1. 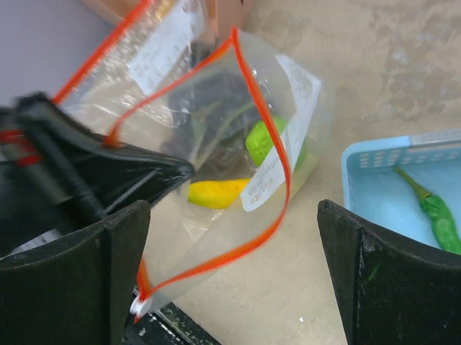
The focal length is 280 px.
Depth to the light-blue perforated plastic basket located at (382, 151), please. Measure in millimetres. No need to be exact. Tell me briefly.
Roughly 286 mm from the viewpoint.
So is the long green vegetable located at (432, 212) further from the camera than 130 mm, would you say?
yes
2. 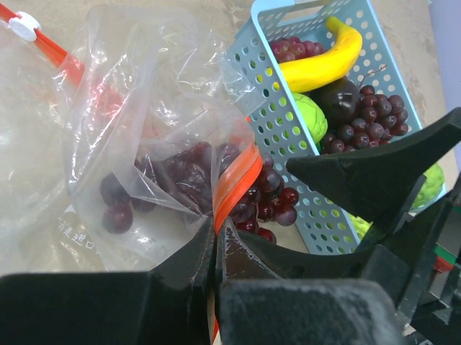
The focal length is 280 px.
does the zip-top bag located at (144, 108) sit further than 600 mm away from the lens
no
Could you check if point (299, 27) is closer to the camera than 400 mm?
yes
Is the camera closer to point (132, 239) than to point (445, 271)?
no
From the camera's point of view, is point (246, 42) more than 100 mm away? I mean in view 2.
yes
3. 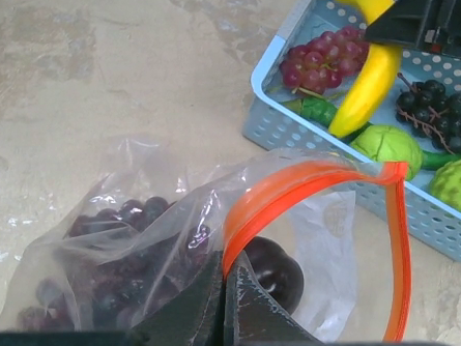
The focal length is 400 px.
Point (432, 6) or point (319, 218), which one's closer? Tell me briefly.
Point (432, 6), by the look of it.
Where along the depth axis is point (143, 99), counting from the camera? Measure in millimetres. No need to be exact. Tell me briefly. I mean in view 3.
Approximately 391 mm.
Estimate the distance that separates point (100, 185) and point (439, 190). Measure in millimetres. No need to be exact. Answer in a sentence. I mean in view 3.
It comes to 315 mm.
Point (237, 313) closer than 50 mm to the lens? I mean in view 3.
no
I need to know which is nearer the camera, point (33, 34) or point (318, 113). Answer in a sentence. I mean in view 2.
Point (33, 34) is nearer.
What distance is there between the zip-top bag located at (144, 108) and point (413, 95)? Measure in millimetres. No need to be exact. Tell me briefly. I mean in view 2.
Roughly 541 mm in a straight line.
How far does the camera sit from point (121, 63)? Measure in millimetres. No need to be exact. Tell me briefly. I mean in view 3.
Looks like 400 mm.
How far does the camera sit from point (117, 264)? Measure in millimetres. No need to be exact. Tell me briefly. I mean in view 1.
109 mm from the camera.
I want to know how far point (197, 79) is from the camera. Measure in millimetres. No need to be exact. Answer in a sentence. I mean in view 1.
It's about 335 mm away.
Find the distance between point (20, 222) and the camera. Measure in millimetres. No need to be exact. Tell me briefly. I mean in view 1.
Close to 158 mm.
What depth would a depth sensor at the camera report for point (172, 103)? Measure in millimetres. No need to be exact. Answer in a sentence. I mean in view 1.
Its depth is about 348 mm.
